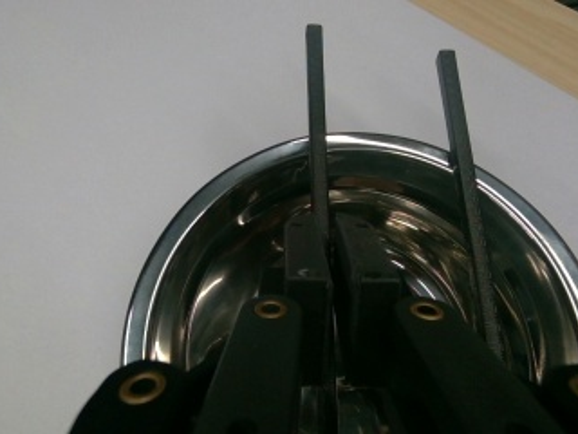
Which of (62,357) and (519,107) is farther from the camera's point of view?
(519,107)

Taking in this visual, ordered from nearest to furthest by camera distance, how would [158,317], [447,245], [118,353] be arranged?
[158,317], [447,245], [118,353]

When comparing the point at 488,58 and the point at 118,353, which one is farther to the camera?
the point at 488,58

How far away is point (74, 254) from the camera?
0.186m

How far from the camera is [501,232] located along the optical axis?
0.407ft

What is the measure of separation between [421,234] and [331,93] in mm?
114

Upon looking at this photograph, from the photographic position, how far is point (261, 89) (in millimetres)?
226

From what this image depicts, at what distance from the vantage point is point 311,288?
7.3 centimetres

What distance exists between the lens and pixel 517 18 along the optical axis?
0.907 feet

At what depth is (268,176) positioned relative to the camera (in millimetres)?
132

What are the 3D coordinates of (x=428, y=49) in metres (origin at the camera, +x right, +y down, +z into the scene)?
(0.084, -0.100, 0.235)

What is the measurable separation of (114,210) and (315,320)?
6.06 inches

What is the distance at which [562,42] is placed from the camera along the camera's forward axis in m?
0.264

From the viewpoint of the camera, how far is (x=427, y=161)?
0.127m

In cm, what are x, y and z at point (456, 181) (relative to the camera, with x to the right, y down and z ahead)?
(5.1, -1.1, 12.0)

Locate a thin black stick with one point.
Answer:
(316,116)

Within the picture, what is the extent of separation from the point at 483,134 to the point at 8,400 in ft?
0.821
